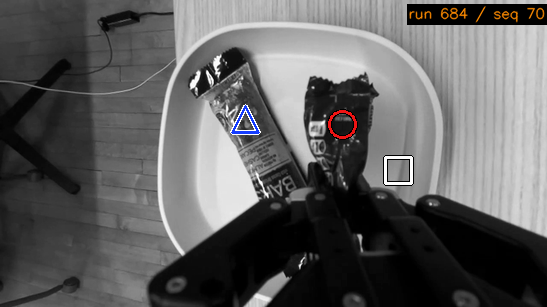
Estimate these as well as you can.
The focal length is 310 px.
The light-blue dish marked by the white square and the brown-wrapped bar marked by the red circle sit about 3.9 inches from each other.
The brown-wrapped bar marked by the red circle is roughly 1.1 inches across.
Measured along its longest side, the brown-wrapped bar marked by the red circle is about 1.7 inches.
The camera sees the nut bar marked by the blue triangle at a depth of 8.6 inches.
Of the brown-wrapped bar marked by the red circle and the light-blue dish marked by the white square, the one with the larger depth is the light-blue dish.
